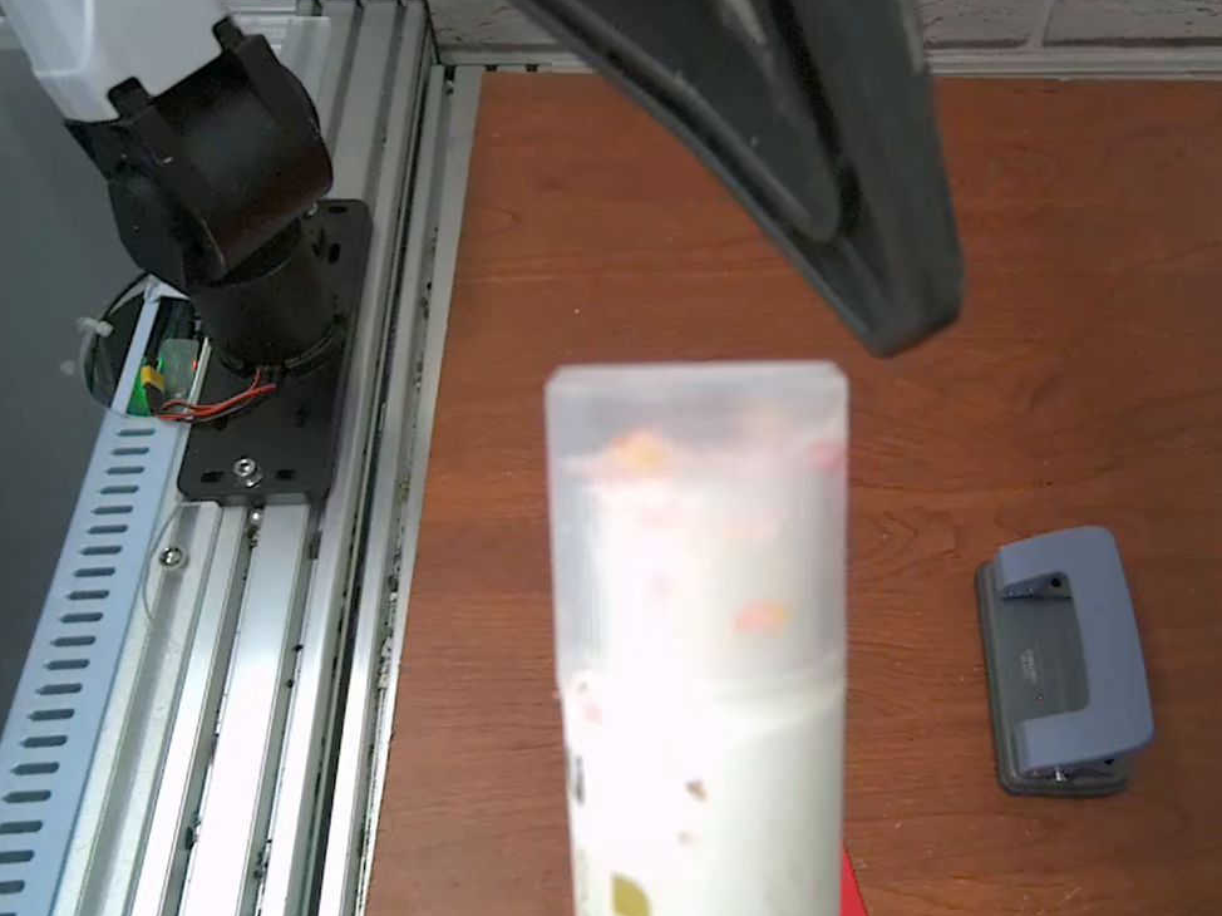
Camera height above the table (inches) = 14
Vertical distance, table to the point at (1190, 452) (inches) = 0
